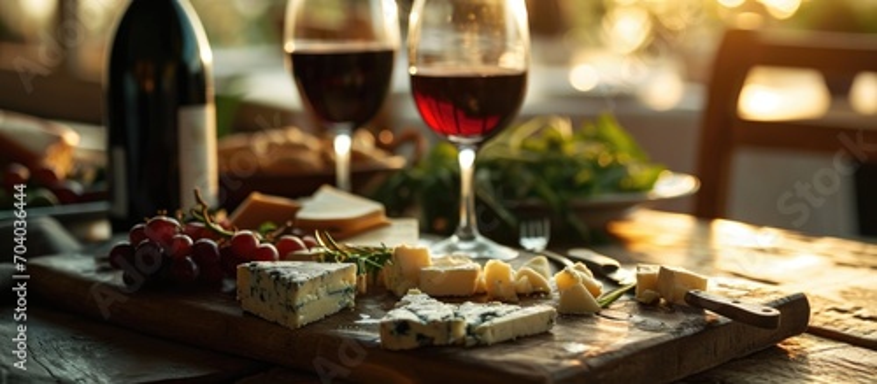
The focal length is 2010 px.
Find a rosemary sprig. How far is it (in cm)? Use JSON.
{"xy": [353, 255], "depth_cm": 144.1}
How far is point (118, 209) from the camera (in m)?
1.769
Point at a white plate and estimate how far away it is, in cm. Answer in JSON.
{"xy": [625, 200], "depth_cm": 179.4}
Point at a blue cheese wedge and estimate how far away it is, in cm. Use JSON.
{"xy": [460, 323], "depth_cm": 126.0}
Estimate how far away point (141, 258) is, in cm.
147.0
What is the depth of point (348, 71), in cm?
178.8
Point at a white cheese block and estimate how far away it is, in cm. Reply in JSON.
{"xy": [295, 290], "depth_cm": 133.1}
